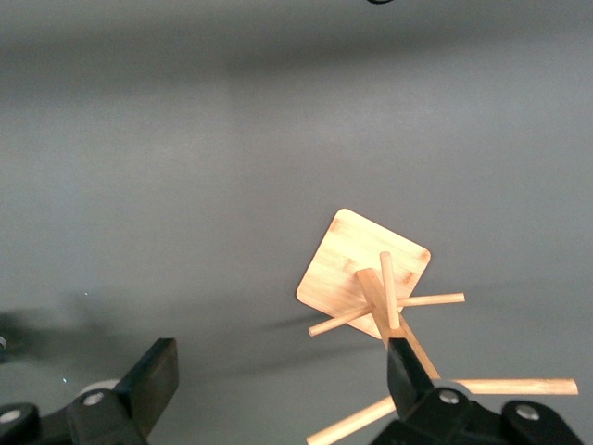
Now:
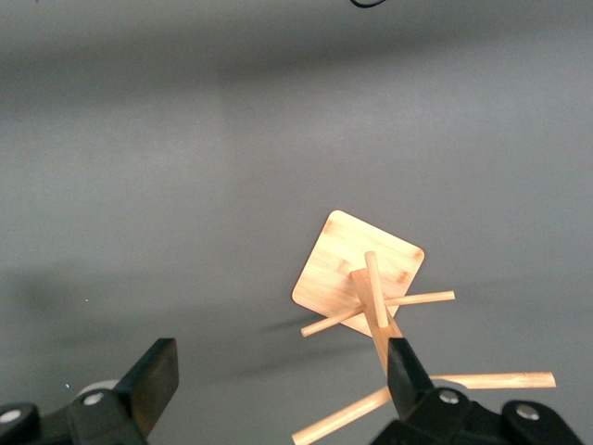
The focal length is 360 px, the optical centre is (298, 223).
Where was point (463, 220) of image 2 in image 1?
[471, 221]
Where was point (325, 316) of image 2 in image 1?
[331, 316]
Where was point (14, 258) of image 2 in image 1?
[12, 249]
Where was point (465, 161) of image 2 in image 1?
[474, 162]
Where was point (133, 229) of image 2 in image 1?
[136, 223]
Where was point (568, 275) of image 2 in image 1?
[573, 280]
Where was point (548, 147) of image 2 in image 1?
[558, 151]
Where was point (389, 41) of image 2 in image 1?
[401, 38]
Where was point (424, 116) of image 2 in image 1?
[435, 115]
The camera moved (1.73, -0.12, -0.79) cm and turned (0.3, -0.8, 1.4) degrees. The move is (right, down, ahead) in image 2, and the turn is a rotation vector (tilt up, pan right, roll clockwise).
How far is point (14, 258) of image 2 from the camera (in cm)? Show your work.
Same point in image 1: (12, 249)
Lens distortion: small
With the camera's turn undone = (12, 249) rotated by (-0.3, 0.8, -1.4) degrees = (21, 257)
Parallax in x = 21 - 14 = 7 px, too small to triangulate
Depth by eye ~ 58.8 cm
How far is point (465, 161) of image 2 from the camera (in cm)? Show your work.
Same point in image 1: (474, 162)
Lens distortion: small
With the camera's turn undone = (474, 162) rotated by (-0.3, 0.8, -1.4) degrees = (479, 159)
Parallax in x = 479 - 465 = 14 px
Pixels from centre = 479 - 298 = 181 px
Depth = (focal length * move right - pixels from centre * move ahead) / parallax = (360 * 1.73 - 181 * (-0.79)) / 14 = (622.8 - (-142.99)) / 14 = 765.79 / 14 = 54.7 cm
